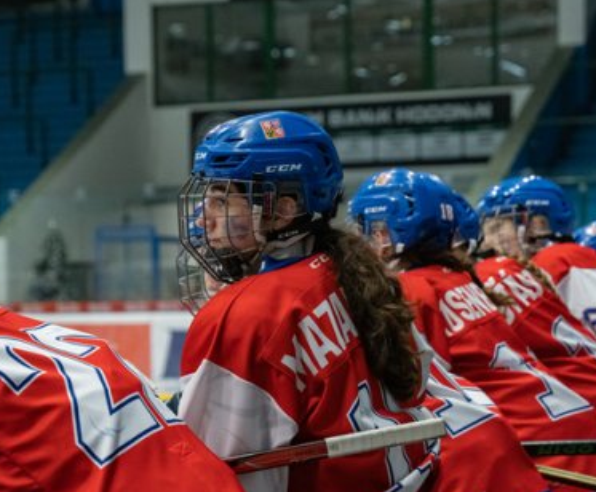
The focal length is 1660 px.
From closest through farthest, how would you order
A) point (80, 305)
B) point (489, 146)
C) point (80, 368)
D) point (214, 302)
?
1. point (80, 368)
2. point (214, 302)
3. point (80, 305)
4. point (489, 146)

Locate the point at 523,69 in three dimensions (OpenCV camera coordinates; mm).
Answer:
(2527, -1980, 18855)

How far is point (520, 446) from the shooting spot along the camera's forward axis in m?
3.80

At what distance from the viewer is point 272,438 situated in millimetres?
2915

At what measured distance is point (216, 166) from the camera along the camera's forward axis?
126 inches

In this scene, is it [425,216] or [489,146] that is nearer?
[425,216]

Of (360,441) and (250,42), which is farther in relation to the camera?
(250,42)

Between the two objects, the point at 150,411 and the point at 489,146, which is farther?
the point at 489,146

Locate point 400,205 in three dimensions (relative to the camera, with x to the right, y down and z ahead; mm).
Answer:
(255, -102, 4170)

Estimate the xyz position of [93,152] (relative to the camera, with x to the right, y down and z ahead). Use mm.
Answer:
(-2326, -1064, 18854)

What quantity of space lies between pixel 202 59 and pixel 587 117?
463 cm

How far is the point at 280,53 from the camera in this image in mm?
19442

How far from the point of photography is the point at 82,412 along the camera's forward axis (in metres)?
2.42

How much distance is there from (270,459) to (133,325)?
7689 millimetres

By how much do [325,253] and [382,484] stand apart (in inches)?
18.1

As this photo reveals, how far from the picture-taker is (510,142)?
16797 millimetres

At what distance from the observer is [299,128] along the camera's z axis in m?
3.26

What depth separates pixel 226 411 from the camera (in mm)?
2912

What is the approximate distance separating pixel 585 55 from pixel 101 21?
648 cm

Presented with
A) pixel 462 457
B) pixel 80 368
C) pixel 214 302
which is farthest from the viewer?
pixel 462 457

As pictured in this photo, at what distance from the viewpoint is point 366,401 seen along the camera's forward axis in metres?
3.03

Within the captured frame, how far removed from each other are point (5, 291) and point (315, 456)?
11.1m

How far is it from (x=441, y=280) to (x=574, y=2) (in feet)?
49.0
